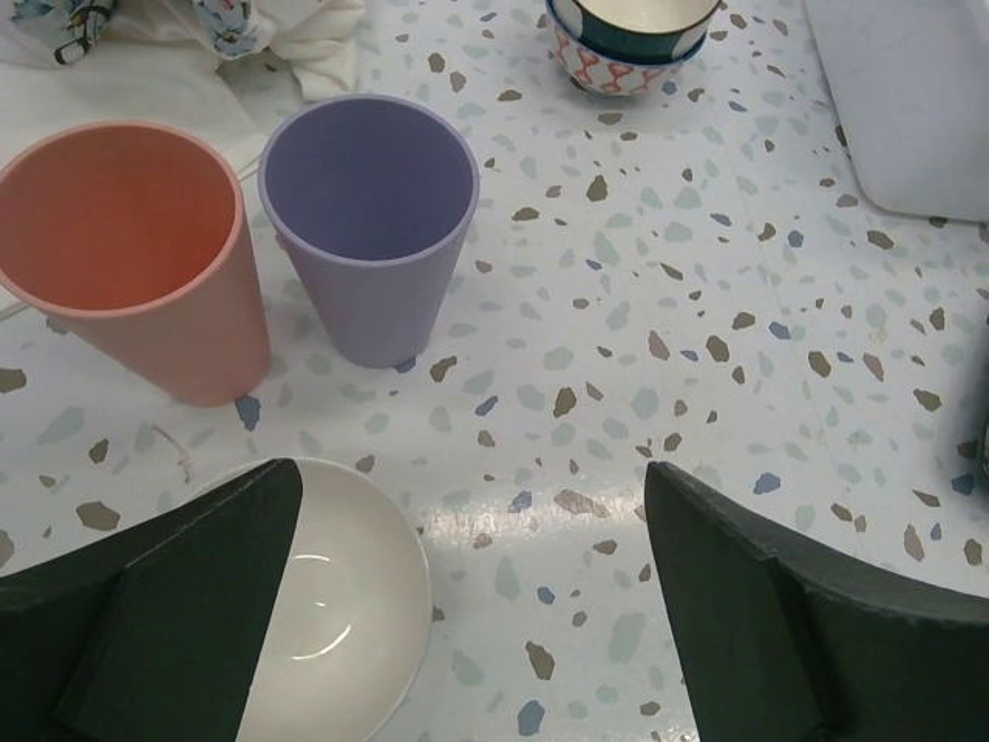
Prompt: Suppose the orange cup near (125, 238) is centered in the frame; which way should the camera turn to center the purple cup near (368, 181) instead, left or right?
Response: Right

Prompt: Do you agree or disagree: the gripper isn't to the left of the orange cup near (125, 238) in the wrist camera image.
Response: Agree

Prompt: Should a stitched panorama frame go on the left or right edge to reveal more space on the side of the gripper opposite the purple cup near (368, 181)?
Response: Right

